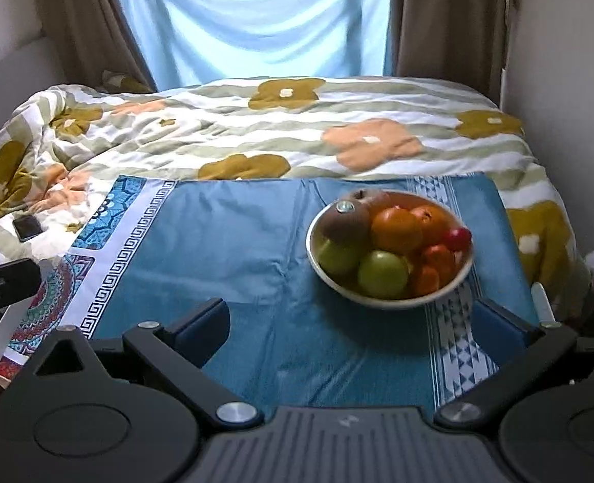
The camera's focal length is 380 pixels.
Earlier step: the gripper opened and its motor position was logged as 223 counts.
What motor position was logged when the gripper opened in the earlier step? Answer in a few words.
223 counts
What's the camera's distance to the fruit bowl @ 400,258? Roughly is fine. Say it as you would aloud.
thirty-nine centimetres
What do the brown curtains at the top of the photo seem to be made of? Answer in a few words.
Fabric
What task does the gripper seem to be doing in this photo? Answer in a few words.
Reaching toward a bowl of fruit
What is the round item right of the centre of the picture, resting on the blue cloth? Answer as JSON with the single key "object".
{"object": "bowl of fruit"}
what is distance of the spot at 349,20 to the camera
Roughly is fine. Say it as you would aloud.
one hundred fifty-three centimetres
